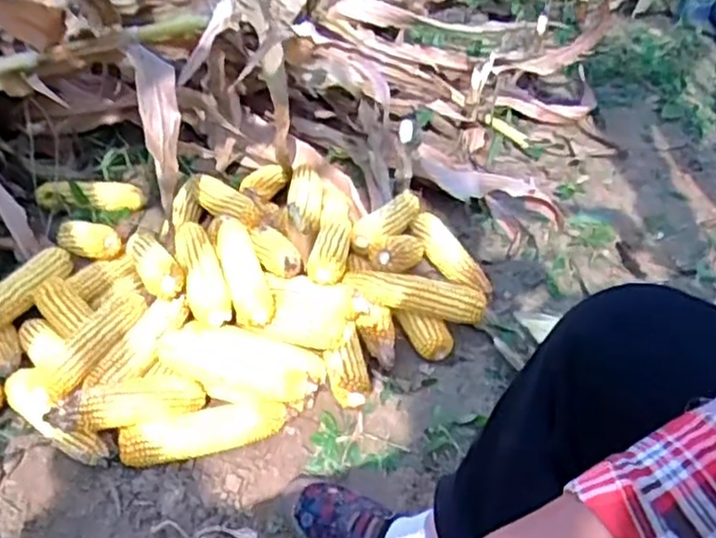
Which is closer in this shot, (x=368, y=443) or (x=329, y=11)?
(x=368, y=443)

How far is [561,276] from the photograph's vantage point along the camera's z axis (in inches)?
46.41

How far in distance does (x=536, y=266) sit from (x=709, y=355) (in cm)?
68.6

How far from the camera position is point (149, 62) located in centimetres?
108.5

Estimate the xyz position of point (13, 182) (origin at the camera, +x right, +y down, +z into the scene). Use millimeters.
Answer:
(-593, -148, 1272)

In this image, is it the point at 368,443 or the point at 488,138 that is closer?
the point at 368,443

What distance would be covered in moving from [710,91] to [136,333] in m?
1.37

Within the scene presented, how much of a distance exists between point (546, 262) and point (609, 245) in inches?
6.21

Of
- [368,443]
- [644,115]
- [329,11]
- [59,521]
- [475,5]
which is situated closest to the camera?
[59,521]

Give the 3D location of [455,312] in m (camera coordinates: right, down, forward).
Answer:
(0.133, 0.059, 1.017)

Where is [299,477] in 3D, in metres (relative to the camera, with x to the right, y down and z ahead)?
(-0.068, 0.246, 0.872)

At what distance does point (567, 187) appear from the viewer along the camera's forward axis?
137.2cm

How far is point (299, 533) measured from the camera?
79.9 cm

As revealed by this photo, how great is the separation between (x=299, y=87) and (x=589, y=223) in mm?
618

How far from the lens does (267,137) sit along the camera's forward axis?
1486 mm

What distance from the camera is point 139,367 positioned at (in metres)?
0.92

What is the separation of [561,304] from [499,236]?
18.8 centimetres

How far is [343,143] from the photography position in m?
1.41

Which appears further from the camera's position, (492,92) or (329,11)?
(329,11)

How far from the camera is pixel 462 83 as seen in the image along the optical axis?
1582mm

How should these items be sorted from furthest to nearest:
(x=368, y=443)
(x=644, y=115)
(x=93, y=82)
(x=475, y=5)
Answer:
1. (x=475, y=5)
2. (x=644, y=115)
3. (x=93, y=82)
4. (x=368, y=443)

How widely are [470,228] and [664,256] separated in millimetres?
326

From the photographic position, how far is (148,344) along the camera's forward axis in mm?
948
